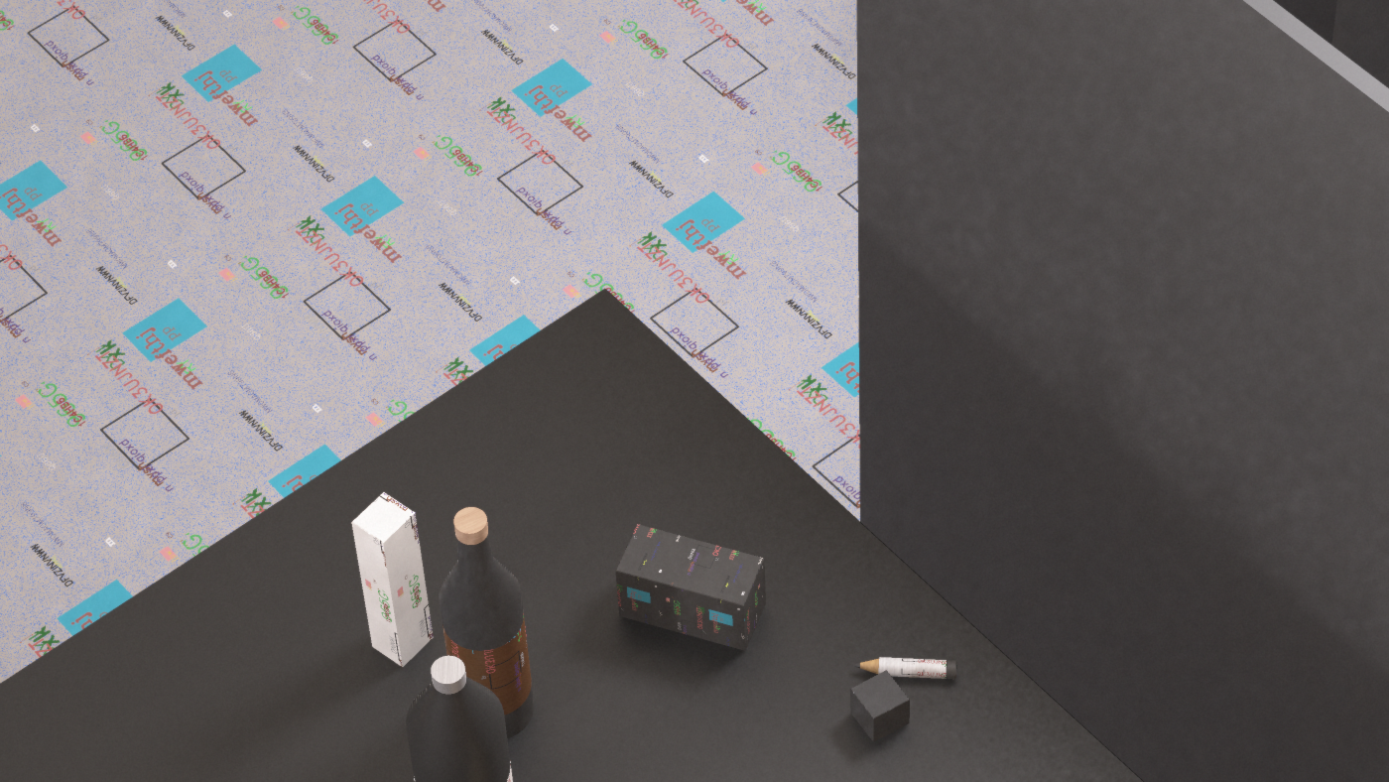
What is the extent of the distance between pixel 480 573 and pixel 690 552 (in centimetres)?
28.4

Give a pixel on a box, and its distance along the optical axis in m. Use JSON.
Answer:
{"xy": [691, 586], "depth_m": 3.972}

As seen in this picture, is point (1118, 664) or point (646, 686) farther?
point (1118, 664)

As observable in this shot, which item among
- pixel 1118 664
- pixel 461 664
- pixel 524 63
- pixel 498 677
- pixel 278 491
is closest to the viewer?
pixel 461 664

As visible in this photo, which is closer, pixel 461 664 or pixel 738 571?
pixel 461 664

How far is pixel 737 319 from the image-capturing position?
5323 millimetres

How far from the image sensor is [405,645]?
399.9 centimetres

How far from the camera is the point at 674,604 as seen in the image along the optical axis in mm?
3997

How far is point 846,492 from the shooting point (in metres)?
5.143

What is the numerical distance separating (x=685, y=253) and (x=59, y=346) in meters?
0.816

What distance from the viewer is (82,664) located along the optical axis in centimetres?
403.4

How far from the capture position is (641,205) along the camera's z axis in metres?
5.449

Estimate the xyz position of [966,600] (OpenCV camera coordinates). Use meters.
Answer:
(0.321, 0.248, 4.897)

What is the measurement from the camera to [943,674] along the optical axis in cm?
397.6

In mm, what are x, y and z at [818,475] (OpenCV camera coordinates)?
(154, 105, 5161)

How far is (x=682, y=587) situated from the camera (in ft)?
13.031

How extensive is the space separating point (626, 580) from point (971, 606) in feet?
3.236

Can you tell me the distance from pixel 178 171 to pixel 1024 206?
1.621 meters
